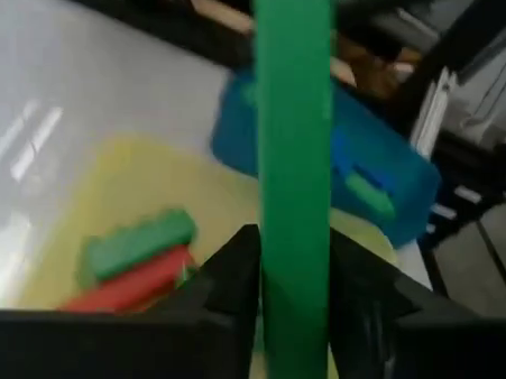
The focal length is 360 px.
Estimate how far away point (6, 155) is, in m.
0.231
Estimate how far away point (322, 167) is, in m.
0.077
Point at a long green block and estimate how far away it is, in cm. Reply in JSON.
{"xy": [293, 5], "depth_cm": 7.1}
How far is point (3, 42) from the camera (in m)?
0.295
